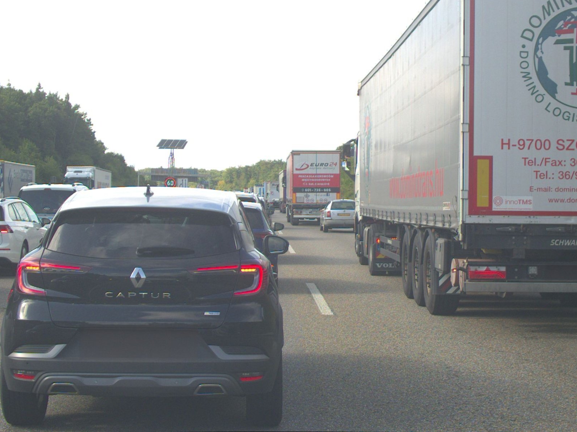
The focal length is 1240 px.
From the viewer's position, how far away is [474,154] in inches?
498

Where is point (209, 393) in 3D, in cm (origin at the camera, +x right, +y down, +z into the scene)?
(-46, 103, 721)

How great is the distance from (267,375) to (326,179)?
5723 cm

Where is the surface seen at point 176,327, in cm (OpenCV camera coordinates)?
(-66, 65, 728)

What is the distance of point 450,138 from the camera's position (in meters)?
13.0

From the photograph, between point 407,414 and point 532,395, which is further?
point 532,395

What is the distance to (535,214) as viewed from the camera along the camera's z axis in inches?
500

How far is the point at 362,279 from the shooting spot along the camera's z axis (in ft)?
74.4

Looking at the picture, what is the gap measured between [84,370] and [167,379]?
486mm

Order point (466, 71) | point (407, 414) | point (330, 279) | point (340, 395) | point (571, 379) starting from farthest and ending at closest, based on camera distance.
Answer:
1. point (330, 279)
2. point (466, 71)
3. point (571, 379)
4. point (340, 395)
5. point (407, 414)

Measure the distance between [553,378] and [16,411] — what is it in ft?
16.0

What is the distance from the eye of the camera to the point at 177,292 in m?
7.36

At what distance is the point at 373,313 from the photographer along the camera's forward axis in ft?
52.8

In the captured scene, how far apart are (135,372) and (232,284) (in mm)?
772

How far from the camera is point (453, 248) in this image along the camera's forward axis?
47.8 ft

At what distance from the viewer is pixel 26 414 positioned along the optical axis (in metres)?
7.50

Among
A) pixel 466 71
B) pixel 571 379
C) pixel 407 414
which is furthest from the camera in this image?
pixel 466 71

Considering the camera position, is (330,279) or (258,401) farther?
(330,279)

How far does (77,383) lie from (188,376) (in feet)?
2.21

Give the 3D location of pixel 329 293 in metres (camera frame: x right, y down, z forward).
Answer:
(0.64, 1.21, 19.42)

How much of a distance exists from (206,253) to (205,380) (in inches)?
32.0

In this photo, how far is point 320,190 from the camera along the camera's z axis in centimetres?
6443

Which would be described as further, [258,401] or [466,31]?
[466,31]
